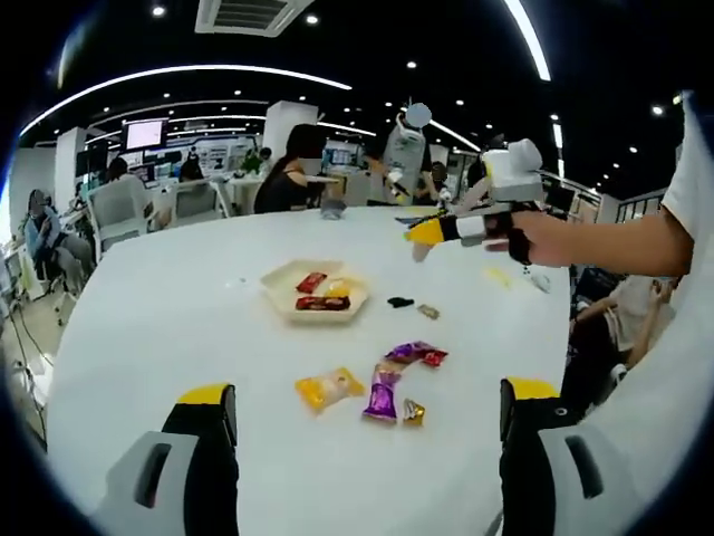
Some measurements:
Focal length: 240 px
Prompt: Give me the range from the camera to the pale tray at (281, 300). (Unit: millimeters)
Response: It's 412 millimeters away.

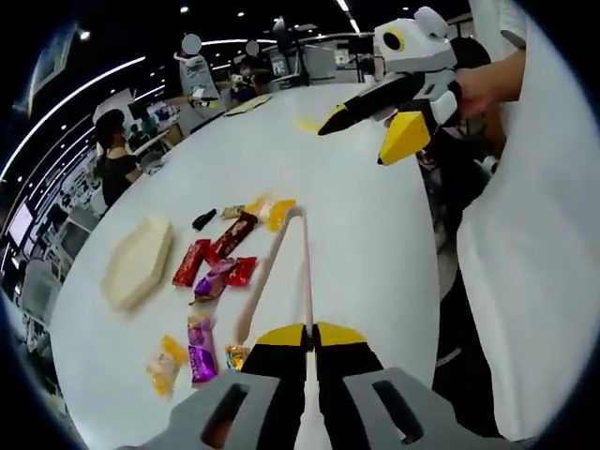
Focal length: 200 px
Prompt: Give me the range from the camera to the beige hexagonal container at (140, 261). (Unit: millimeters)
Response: It's 283 millimeters away.

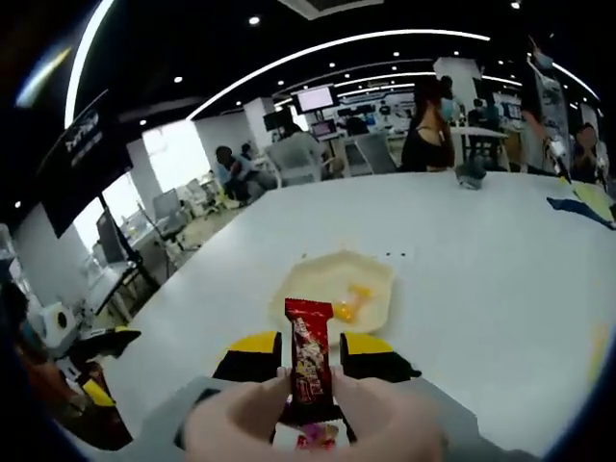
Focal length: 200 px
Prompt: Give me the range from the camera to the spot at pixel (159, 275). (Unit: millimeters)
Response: It's 2003 millimeters away.

